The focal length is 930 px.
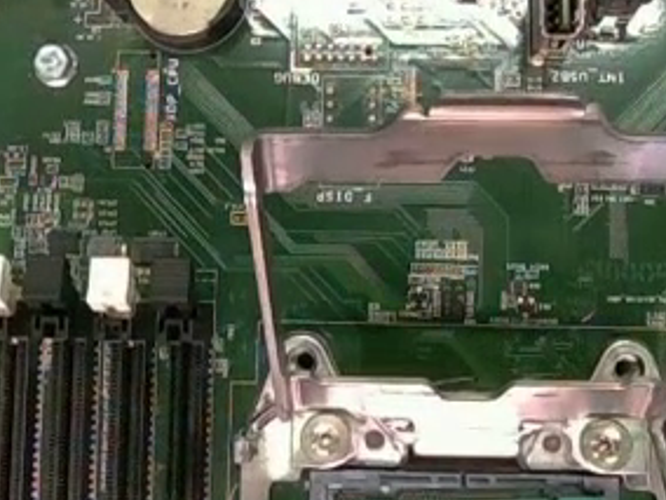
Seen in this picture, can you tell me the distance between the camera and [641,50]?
16.2 centimetres

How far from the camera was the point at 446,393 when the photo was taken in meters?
0.155

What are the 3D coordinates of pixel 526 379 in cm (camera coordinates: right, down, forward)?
(3.3, 2.2, 16.0)

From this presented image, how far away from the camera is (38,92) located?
0.169 m

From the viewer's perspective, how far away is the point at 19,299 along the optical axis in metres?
0.154

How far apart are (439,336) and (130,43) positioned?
0.076 m

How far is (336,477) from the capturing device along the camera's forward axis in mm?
156

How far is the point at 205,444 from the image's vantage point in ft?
0.525

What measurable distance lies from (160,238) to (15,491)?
50mm

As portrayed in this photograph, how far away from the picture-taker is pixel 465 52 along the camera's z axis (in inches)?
6.46

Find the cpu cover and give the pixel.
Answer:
[507,151]

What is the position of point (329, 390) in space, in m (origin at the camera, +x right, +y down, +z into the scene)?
(0.000, 0.023, 0.155)

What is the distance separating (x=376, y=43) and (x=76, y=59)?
54 mm

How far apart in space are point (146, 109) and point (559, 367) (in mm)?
86

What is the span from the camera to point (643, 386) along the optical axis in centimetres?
15.5
